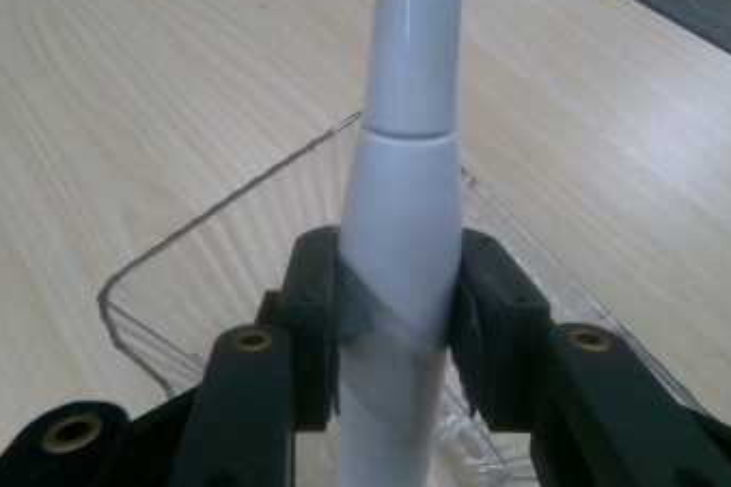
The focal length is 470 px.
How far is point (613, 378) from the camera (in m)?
0.06
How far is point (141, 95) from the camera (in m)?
0.29
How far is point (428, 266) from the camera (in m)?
0.08
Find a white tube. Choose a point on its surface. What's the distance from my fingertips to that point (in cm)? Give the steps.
Where the fingertips would meet: pixel (385, 259), depth ~ 11.2 cm
White tube: pixel (402, 227), depth ~ 8.1 cm
Forward = object depth - fingertip depth = 8.1 - 11.2 = -3.1 cm
Right of the fingertips ~ 0.0 cm
Down from the fingertips ~ -0.7 cm
Distance = sqrt(forward**2 + right**2 + down**2) = sqrt((-3.1)**2 + 0.0**2 + (-0.7)**2) = 3.2 cm
